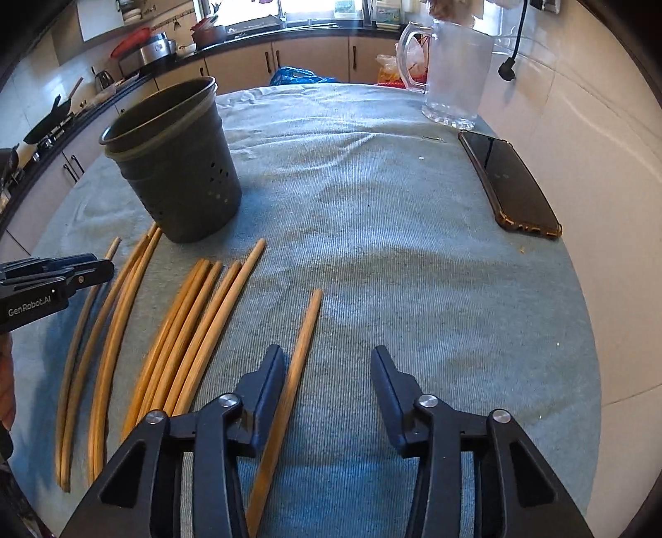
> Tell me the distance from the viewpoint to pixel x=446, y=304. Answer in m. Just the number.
0.140
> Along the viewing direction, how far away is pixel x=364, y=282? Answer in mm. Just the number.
149
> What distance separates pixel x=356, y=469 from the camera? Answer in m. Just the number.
0.099
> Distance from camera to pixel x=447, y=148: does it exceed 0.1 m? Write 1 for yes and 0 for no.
1
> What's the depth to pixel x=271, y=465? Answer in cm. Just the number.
9.8
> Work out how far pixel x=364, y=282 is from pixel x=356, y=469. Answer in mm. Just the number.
103
